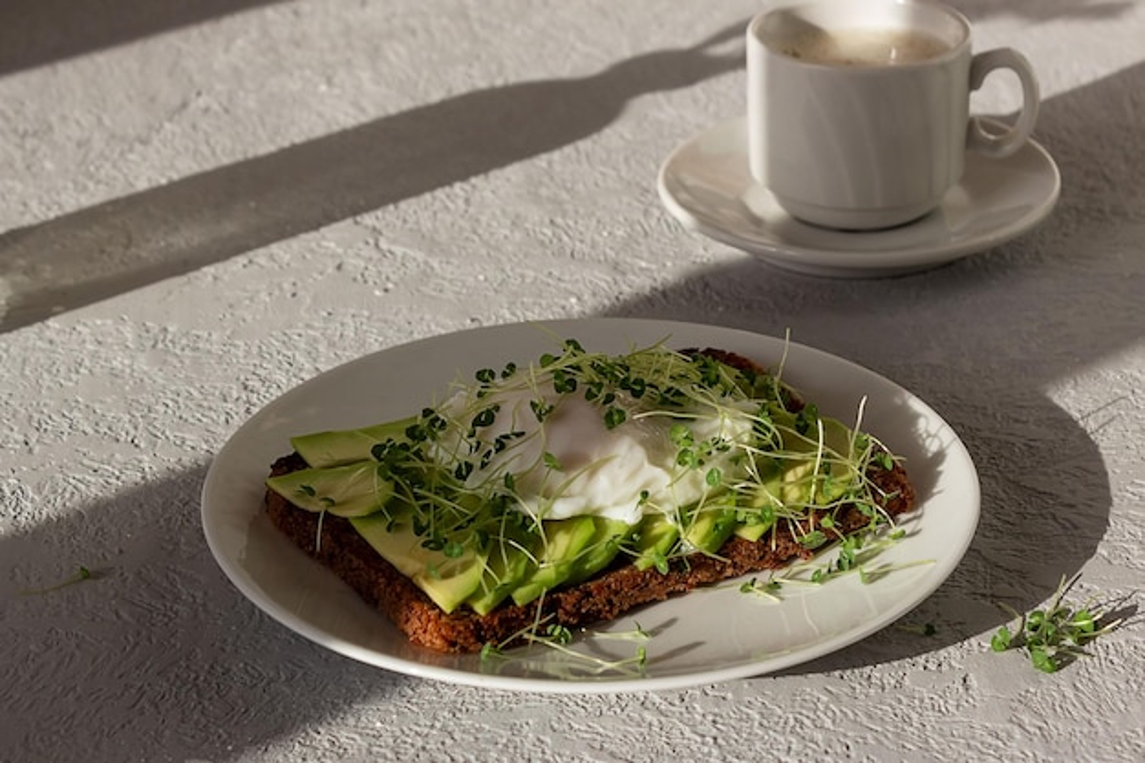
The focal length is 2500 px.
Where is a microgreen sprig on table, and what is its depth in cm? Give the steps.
Location: (1054, 630)
Edge pixels: (990, 646), (1120, 619)
Apparent span = √((1120 - 990)² + (646 - 619)²) = 133 px
True span ≈ 3.8 cm
Distance from the camera = focal length × true span / apparent span = 2500 × 3.8 / 133 = 71.4 cm
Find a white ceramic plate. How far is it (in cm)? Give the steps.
Location: (681, 621)
Edge pixels: (203, 505), (972, 533)
Apparent span = √((972 - 203)² + (533 - 505)²) = 770 px
True span ≈ 22.2 cm
Distance from the camera = focal length × true span / apparent span = 2500 × 22.2 / 770 = 72.1 cm
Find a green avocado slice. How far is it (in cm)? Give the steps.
Location: (423, 560)
Edge pixels: (352, 518), (474, 590)
Apparent span = √((474 - 352)² + (590 - 518)²) = 142 px
True span ≈ 4.0 cm
Distance from the camera = focal length × true span / apparent span = 2500 × 4.0 / 142 = 70.4 cm
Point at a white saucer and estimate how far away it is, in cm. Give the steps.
Location: (838, 253)
Edge pixels: (663, 198), (1043, 216)
Apparent span = √((1043 - 663)² + (216 - 198)²) = 380 px
True span ≈ 14.3 cm
Distance from the camera = focal length × true span / apparent span = 2500 × 14.3 / 380 = 94.1 cm
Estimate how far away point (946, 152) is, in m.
0.917
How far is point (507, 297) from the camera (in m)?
0.929
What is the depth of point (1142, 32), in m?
1.152
